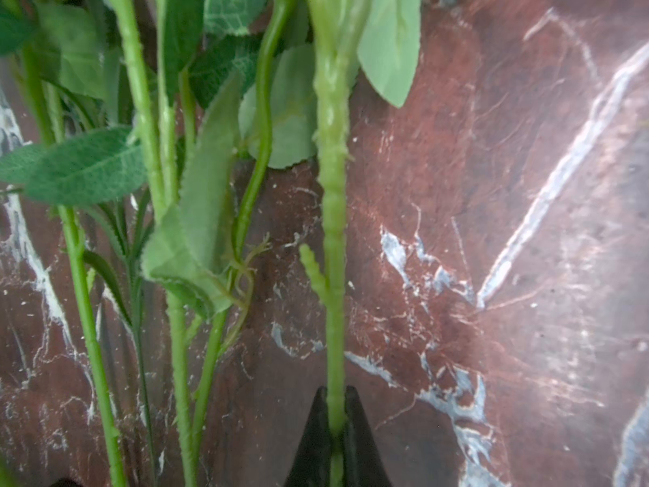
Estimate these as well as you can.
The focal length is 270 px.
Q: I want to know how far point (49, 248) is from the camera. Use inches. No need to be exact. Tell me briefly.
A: From the viewpoint of this photo, point (49, 248) is 7 inches away.
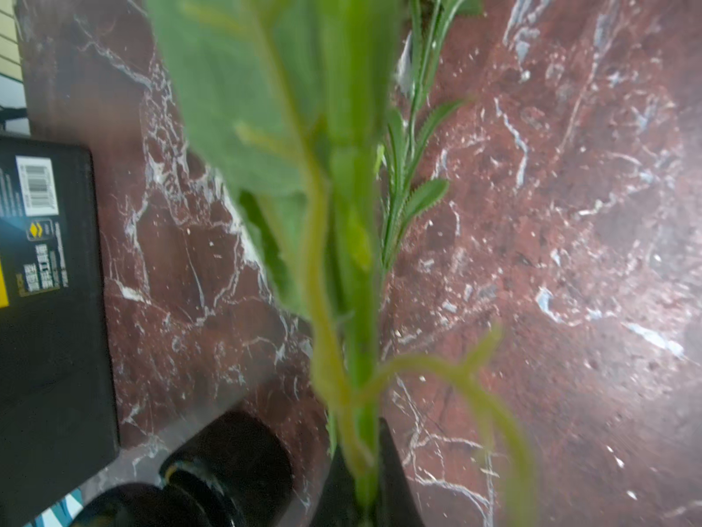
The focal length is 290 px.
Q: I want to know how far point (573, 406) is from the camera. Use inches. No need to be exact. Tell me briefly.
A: From the viewpoint of this photo, point (573, 406) is 5 inches away.
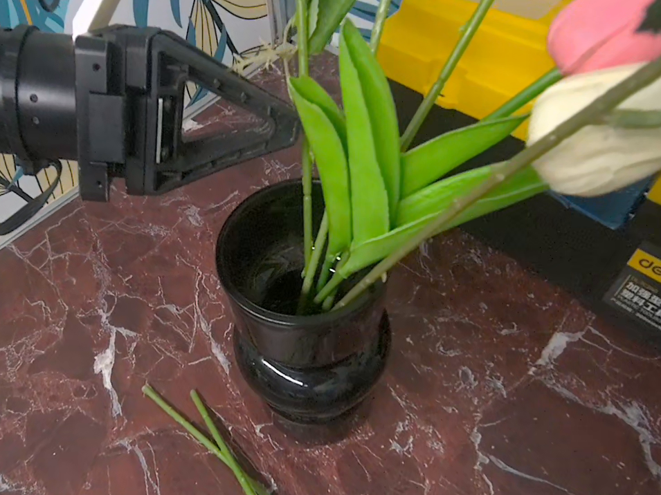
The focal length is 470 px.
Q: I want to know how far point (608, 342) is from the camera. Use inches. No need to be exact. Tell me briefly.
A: From the viewpoint of this photo, point (608, 342) is 17 inches away.
